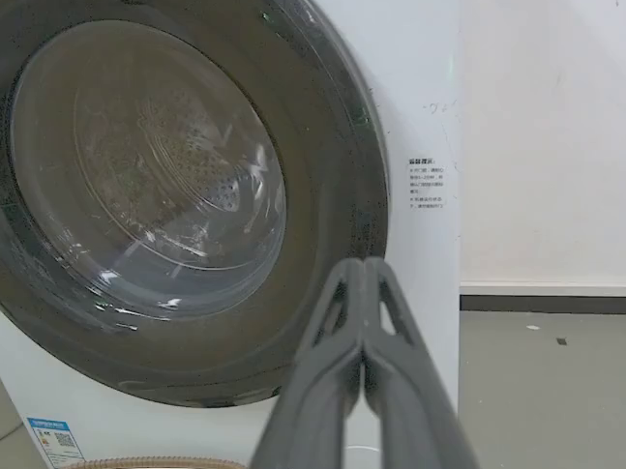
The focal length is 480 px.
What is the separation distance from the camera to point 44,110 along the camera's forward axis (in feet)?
1.645

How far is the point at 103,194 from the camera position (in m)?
0.551

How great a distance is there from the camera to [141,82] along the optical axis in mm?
468

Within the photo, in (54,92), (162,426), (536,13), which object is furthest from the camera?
(536,13)

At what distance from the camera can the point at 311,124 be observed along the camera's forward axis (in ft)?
1.225

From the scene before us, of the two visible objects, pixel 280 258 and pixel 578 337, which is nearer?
pixel 280 258

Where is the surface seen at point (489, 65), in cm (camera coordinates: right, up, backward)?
(30.4, 29.3, -80.3)

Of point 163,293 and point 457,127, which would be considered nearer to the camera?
point 457,127

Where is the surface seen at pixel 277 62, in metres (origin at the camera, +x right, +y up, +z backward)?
(-0.026, 0.129, -0.363)

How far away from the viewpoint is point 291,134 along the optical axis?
390 millimetres

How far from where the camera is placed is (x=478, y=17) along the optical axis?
2.550 feet

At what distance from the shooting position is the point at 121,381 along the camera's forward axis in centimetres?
54.7

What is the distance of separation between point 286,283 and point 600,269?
2.439 ft

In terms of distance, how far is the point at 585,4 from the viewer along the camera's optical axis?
730 mm

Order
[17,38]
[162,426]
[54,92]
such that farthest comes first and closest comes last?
[162,426], [54,92], [17,38]

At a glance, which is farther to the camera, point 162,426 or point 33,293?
point 162,426

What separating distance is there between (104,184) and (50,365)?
26.2 cm

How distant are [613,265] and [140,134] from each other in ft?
2.885

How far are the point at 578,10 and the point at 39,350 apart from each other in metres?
0.937

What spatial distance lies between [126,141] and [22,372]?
36.5cm

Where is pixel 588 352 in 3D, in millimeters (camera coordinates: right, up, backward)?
(524, -225, -850)

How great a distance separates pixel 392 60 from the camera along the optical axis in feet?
1.228

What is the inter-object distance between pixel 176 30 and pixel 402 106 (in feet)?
0.627
